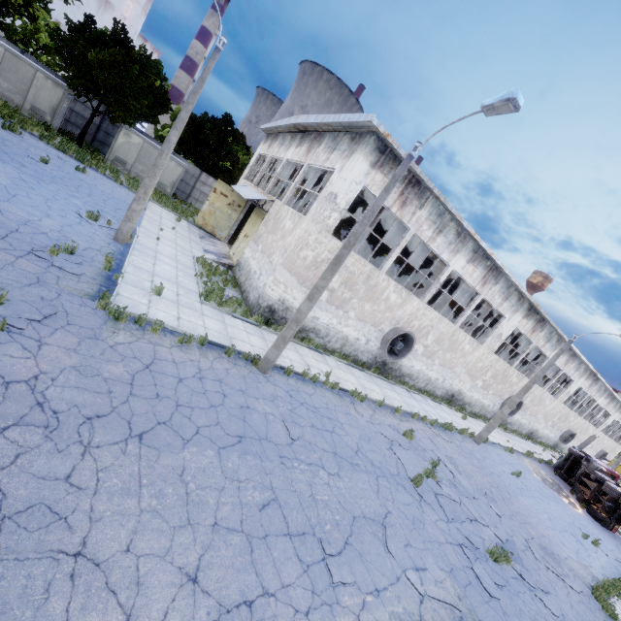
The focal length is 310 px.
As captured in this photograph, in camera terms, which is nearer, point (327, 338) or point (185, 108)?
point (185, 108)

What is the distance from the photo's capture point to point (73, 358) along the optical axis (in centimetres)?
661

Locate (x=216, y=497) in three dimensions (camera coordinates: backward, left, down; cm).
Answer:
(-585, 176, 352)

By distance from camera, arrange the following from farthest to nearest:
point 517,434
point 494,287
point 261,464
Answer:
1. point 517,434
2. point 494,287
3. point 261,464

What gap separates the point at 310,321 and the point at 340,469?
28.0 feet

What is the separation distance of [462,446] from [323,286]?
1411 centimetres

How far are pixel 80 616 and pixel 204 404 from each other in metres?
4.44

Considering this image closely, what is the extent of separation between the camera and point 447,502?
1106 cm

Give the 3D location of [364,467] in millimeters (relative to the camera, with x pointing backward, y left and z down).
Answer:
(-9797, -1699, 4944)

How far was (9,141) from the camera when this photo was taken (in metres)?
16.0

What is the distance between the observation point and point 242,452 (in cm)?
720

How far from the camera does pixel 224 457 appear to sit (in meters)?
6.77

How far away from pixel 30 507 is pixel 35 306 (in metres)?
4.85

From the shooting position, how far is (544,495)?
1948cm

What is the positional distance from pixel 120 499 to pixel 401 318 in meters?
16.5

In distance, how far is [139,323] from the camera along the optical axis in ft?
29.6

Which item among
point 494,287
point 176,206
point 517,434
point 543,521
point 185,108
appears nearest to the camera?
point 185,108

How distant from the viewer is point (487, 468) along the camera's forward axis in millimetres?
17234

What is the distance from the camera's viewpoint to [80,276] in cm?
940

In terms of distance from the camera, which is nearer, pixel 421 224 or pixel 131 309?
pixel 131 309

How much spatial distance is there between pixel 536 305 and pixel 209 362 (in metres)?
23.6

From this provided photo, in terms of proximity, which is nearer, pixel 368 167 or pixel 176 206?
pixel 368 167

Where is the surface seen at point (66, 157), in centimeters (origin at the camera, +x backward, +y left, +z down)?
(-1988, 1562, -978)
